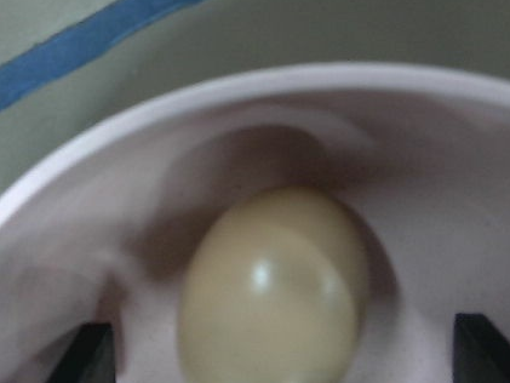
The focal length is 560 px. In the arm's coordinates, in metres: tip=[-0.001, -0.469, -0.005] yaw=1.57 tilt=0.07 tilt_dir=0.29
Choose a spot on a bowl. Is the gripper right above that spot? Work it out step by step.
Bowl: pixel (477, 179)
Spot straight below the gripper: (278, 332)
Error right in the picture: about 0.051 m
Error up in the picture: about 0.046 m
Picture right, in the arm's axes = (cos(yaw), sin(yaw)) = (cos(1.57), sin(1.57)) = (0.001, 1.000)
Picture up, in the arm's axes = (-sin(yaw), cos(yaw)) = (-1.000, 0.001)
Move = error right * picture right + error up * picture up = 0.051 * (0.001, 1.000) + 0.046 * (-1.000, 0.001) = (-0.046, 0.051) m
Goal = tip + move = (-0.001, -0.469) + (-0.046, 0.051) = (-0.047, -0.418) m
Distance to move = sqrt((-0.046)^2 + 0.051^2) = 0.069 m
Lined up (within 0.02 m)? 0.069 >= 0.02, so no
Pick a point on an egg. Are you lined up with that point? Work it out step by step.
Egg: pixel (275, 297)
Spot straight below the gripper: (278, 332)
Error right in the picture: about -0.003 m
Error up in the picture: about 0.027 m
Picture right, in the arm's axes = (cos(yaw), sin(yaw)) = (cos(1.57), sin(1.57)) = (0.001, 1.000)
Picture up, in the arm's axes = (-sin(yaw), cos(yaw)) = (-1.000, 0.001)
Move = error right * picture right + error up * picture up = -0.003 * (0.001, 1.000) + 0.027 * (-1.000, 0.001) = (-0.027, -0.003) m
Goal = tip + move = (-0.001, -0.469) + (-0.027, -0.003) = (-0.028, -0.472) m
Distance to move = sqrt((-0.027)^2 + (-0.003)^2) = 0.027 m
Lined up (within 0.02 m)? 0.027 >= 0.02, so no
